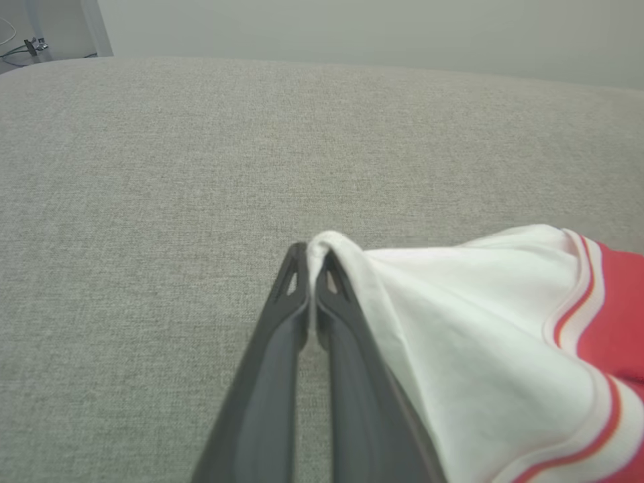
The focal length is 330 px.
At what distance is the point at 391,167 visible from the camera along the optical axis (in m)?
0.223

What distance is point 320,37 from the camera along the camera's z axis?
544mm

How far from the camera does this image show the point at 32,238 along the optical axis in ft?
0.528

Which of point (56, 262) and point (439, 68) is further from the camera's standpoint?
point (439, 68)

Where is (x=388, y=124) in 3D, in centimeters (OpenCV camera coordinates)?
(5.3, -9.3, 25.9)

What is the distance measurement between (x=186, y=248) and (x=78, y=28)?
1.739 m

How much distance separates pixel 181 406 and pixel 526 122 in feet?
1.087

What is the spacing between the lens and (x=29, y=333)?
0.132 meters

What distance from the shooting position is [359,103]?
0.281 meters

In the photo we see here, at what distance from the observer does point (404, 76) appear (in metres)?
0.340

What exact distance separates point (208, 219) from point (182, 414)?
3.85 inches

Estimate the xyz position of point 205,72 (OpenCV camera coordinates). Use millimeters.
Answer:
(-113, -165, 304)

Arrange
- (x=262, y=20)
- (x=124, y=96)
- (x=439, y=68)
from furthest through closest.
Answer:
(x=439, y=68)
(x=262, y=20)
(x=124, y=96)

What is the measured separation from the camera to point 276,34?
53.7cm

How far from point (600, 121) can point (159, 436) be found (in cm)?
42.2

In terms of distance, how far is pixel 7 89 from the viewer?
0.888ft

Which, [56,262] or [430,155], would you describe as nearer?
[56,262]

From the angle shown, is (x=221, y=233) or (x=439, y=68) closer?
(x=221, y=233)

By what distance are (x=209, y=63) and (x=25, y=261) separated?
0.874ft

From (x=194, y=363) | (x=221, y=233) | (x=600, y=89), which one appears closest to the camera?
(x=194, y=363)

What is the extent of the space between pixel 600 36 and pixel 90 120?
0.795 metres

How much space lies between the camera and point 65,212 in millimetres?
173

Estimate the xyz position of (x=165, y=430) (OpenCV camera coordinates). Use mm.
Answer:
(-59, 71, 120)
